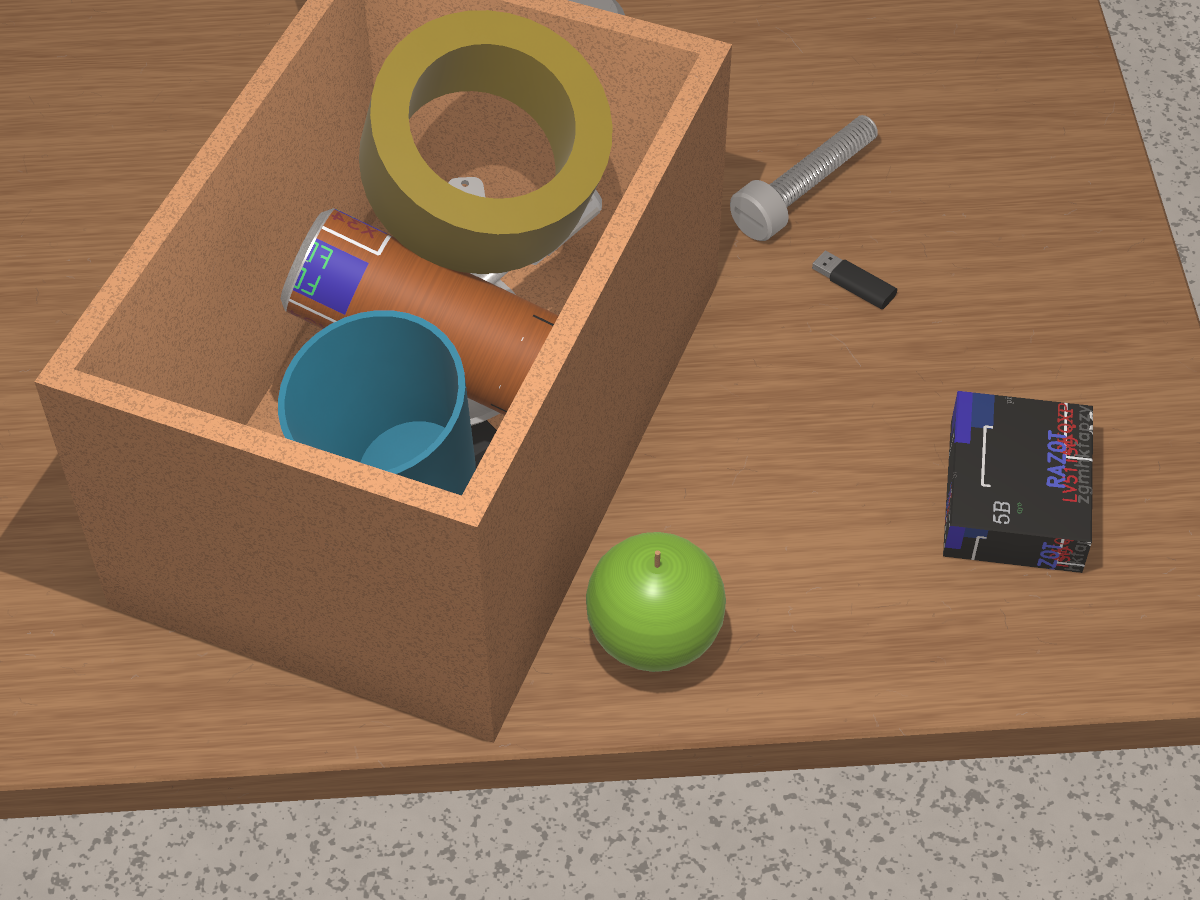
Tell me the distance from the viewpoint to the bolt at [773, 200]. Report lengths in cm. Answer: 115.7cm
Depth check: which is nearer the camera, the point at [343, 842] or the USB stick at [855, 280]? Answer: the USB stick at [855, 280]
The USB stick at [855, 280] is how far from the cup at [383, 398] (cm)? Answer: 28.9cm
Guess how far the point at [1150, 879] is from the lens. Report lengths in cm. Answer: 180.0cm
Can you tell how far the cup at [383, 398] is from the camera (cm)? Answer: 99.4cm
